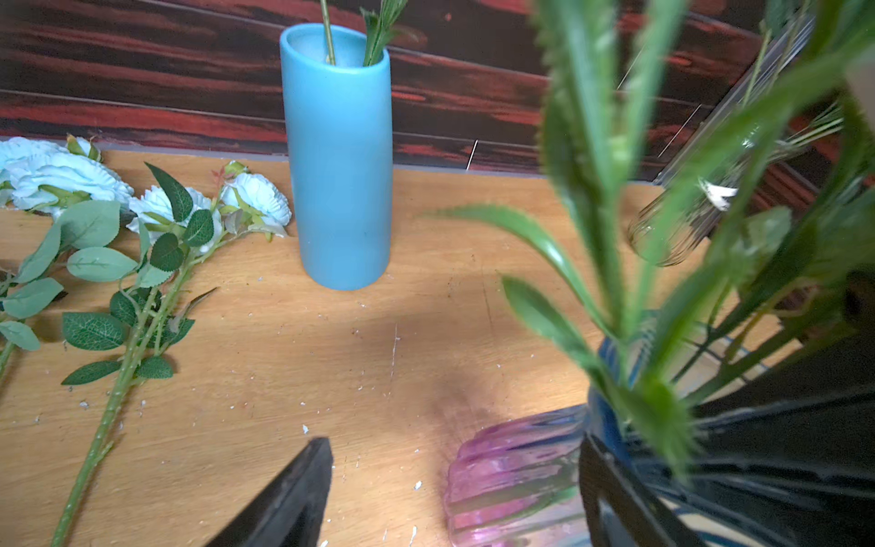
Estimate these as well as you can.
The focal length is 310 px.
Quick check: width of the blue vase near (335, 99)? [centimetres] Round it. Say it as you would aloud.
Eight centimetres.
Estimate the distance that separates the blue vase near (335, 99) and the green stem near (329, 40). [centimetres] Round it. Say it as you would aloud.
Five centimetres.
